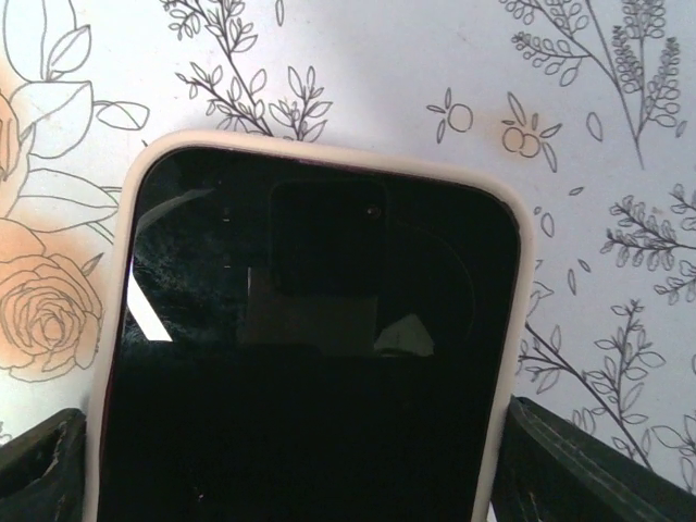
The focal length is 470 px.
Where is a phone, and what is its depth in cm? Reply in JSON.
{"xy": [319, 299], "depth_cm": 9.2}
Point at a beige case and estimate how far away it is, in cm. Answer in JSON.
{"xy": [188, 138], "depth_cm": 9.0}
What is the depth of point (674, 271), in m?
0.11
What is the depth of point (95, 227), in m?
0.10
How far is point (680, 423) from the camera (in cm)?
10.9
